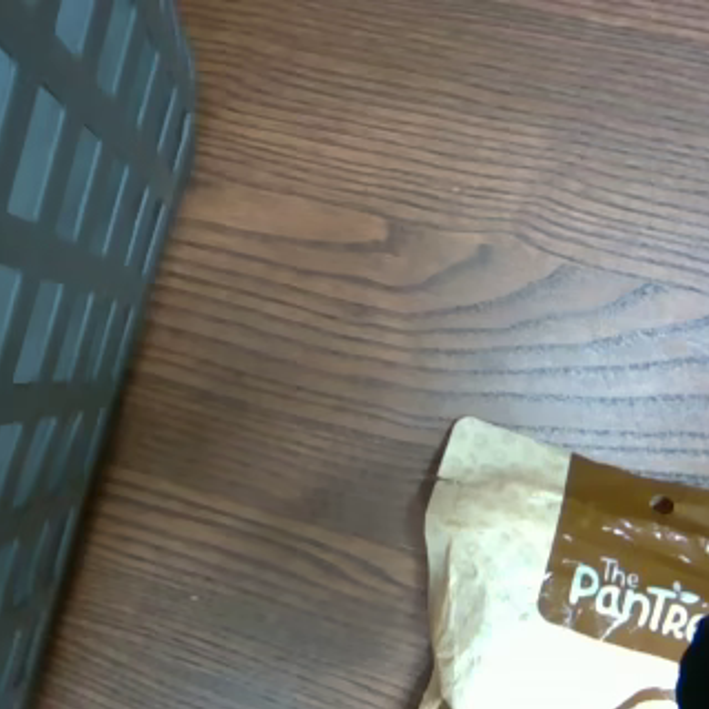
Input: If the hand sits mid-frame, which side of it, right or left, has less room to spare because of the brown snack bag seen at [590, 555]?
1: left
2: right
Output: 2
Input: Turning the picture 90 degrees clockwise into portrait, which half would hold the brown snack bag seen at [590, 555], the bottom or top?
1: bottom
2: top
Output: 1
